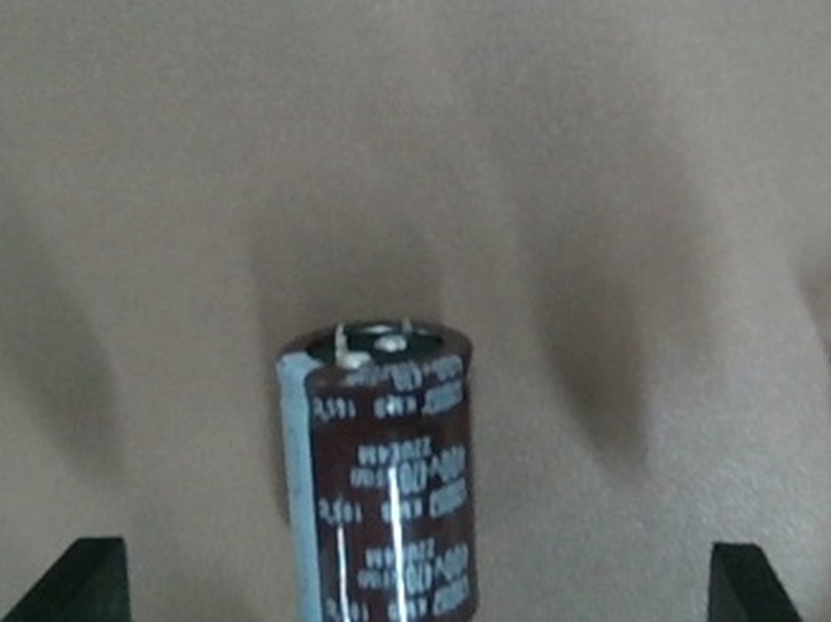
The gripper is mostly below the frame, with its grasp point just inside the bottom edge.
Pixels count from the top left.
Straight-line range from the fingertips to the capacitor at pixel (382,486): 0.031m.
